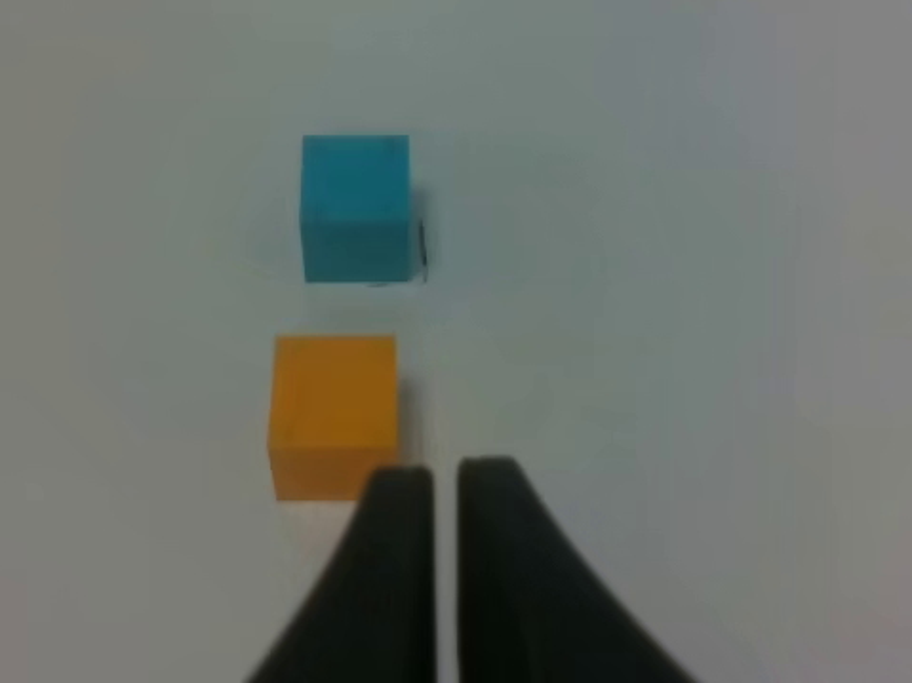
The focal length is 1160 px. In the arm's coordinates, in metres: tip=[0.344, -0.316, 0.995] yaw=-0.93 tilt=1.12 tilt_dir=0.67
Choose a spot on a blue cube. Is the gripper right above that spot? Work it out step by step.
Blue cube: at (356, 208)
Where the gripper would land: below the picture
Offset right in the picture ≈ -0.018 m
Offset up in the picture ≈ 0.225 m
Picture right, in the arm's axes = (cos(yaw), sin(yaw)) = (cos(-0.93), sin(-0.93)) = (0.598, -0.802)
Picture up, in the arm's axes = (-sin(yaw), cos(yaw)) = (0.802, 0.598)
Move = offset right × picture right + offset up × picture up = -0.018 × (0.598, -0.802) + 0.225 × (0.802, 0.598) = (0.170, 0.149) m
New position = tip + move = (0.344, -0.316) + (0.170, 0.149) = (0.514, -0.167) m
Length of the move = √(0.170² + 0.149²) = 0.226 m
Lined up (within 0.02 m)? 0.226 ≥ 0.02, so no
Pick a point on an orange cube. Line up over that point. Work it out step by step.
Orange cube: at (332, 415)
Where the gripper would land: below the picture
Offset right in the picture ≈ -0.026 m
Offset up in the picture ≈ 0.141 m
Picture right, in the arm's axes = (cos(yaw), sin(yaw)) = (cos(-0.93), sin(-0.93)) = (0.598, -0.802)
Picture up, in the arm's axes = (-sin(yaw), cos(yaw)) = (0.802, 0.598)
Move = offset right × picture right + offset up × picture up = -0.026 × (0.598, -0.802) + 0.141 × (0.802, 0.598) = (0.098, 0.105) m
New position = tip + move = (0.344, -0.316) + (0.098, 0.105) = (0.442, -0.211) m
Length of the move = √(0.098² + 0.105²) = 0.144 m
Lined up before the move (within 0.02 m)? 0.144 ≥ 0.02, so no
